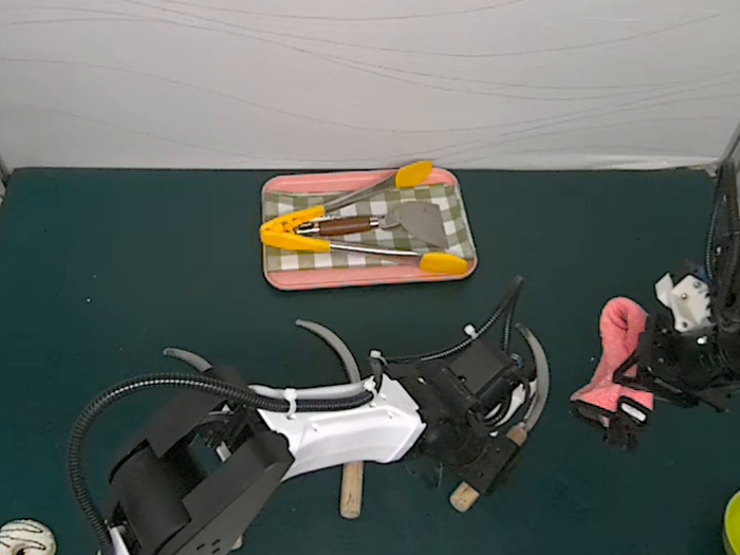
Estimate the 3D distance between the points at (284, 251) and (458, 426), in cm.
46.4
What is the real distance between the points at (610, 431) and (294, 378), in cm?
38.7
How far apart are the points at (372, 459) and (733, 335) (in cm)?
32.1
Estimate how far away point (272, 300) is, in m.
1.094
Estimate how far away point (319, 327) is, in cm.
105.1
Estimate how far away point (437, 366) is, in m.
0.756
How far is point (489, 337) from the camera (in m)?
0.759
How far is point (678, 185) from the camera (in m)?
1.273
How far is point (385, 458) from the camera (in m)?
0.666
